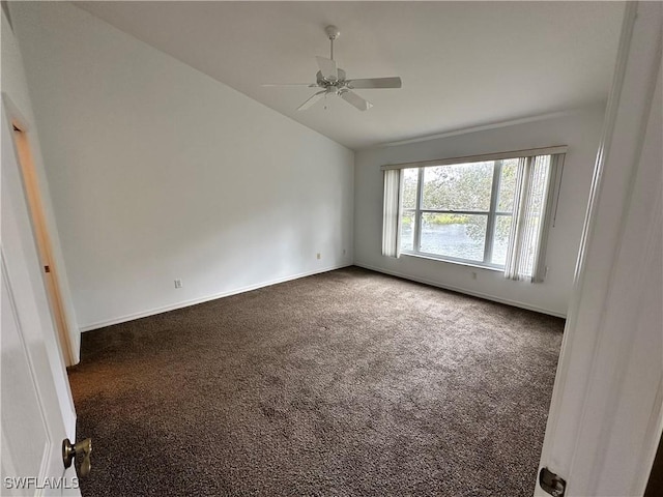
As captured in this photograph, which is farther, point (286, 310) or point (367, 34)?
point (286, 310)

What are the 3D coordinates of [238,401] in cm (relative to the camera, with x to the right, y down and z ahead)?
(-66, 108, 199)

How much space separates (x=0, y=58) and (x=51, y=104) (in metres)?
1.54

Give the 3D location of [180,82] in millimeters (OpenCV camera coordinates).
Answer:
(-1761, -1943, 3291)

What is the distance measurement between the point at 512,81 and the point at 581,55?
1.66ft

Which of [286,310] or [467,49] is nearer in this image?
[467,49]

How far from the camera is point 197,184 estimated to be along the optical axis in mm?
3572

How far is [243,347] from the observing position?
8.87 feet

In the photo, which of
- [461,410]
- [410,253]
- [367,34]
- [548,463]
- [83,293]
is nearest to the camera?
[548,463]

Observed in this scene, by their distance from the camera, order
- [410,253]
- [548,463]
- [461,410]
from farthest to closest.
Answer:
[410,253], [461,410], [548,463]

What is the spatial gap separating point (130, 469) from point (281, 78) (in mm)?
3564

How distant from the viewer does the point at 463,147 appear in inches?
153

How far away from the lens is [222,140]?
370 cm

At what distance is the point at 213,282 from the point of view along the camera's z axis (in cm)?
391

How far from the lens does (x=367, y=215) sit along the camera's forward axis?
5410mm

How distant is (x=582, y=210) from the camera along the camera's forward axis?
302 centimetres

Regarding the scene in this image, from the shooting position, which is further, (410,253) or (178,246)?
(410,253)

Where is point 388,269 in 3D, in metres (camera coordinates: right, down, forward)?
(1.06, 0.39, 5.20)

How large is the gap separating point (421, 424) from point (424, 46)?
111 inches

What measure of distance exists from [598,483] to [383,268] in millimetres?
4876

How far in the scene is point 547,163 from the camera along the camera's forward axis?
3188mm

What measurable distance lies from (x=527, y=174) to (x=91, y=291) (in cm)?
505

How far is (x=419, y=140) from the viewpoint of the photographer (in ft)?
14.2
